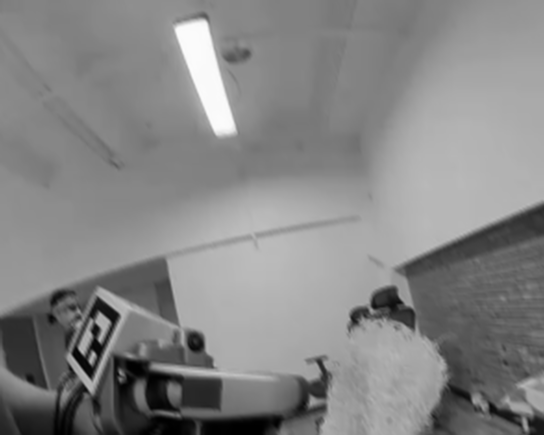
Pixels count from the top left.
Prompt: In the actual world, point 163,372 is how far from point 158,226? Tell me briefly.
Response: Straight line: 352 cm.

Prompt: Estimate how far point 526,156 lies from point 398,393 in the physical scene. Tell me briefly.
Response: Roughly 145 cm.

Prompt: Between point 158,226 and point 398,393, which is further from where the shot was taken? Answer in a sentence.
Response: Point 158,226 is deeper.

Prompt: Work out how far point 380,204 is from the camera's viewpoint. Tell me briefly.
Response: Around 314 cm.

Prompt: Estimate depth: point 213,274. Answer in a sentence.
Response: Point 213,274 sits about 331 cm away.

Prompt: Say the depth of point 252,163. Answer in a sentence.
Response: The camera is 366 cm from point 252,163.

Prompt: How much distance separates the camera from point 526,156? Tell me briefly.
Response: Depth: 96 cm.

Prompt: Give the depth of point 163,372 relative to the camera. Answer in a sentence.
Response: The camera is 18 cm from point 163,372.

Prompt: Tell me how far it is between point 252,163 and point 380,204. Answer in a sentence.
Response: It's about 161 cm.

